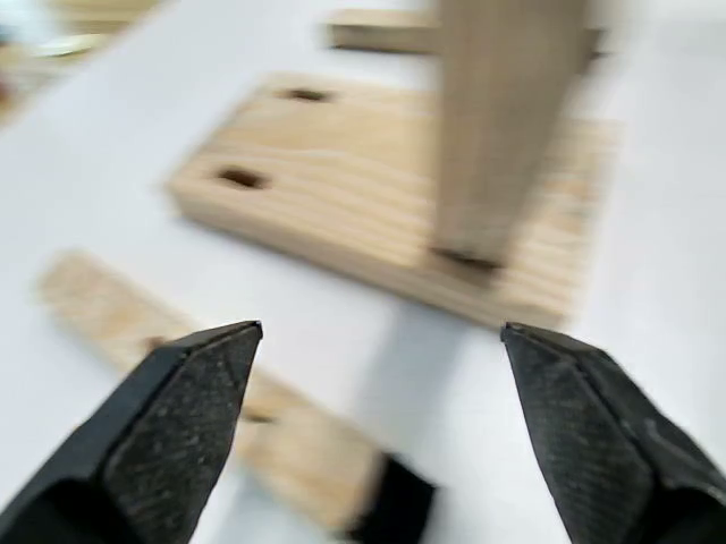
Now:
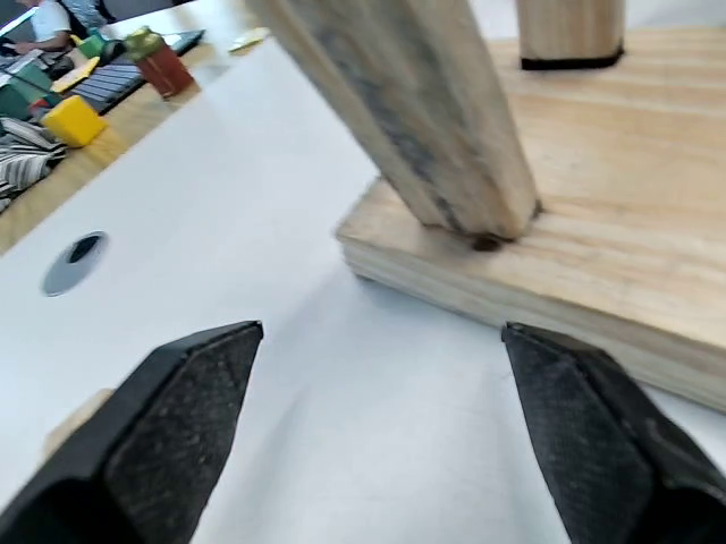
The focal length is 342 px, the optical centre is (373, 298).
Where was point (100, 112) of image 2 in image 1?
out of view
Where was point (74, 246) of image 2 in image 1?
out of view
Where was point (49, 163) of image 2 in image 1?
out of view
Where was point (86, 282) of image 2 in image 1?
out of view
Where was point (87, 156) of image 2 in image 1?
out of view
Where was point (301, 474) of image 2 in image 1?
hidden
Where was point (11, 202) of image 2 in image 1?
out of view
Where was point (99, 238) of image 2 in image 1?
out of view
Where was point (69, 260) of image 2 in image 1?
out of view
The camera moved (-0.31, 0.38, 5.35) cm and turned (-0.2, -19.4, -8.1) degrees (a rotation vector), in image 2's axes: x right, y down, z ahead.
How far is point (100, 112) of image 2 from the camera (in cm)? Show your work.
Same point in image 1: out of view, so can't triangulate
Estimated depth: about 51.1 cm
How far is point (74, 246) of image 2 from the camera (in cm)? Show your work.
Same point in image 1: out of view, so can't triangulate
Estimated depth: about 26.6 cm
